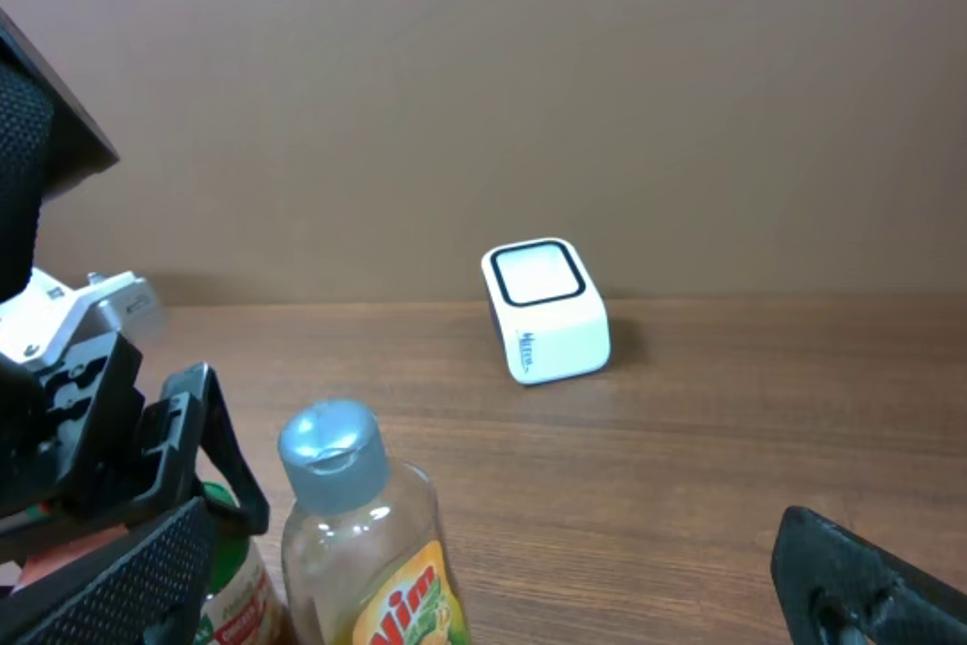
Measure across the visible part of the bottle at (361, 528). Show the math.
Real span: about 5.3 cm
Opposite edges: (283, 542), (438, 515)
Span in the image = sqrt((438 - 283)^2 + (542 - 515)^2) = 157 px
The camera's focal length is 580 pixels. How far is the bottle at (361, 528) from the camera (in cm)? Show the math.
Distance from the camera = focal length * real span / span in the image = 580 * 5.3 / 157 = 19.6 cm
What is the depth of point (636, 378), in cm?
48.6
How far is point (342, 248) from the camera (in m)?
0.701
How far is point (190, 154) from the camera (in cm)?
69.7
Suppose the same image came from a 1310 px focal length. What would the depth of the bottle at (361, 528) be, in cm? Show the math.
Distance from the camera = focal length * real span / span in the image = 1310 * 5.3 / 157 = 44.2 cm
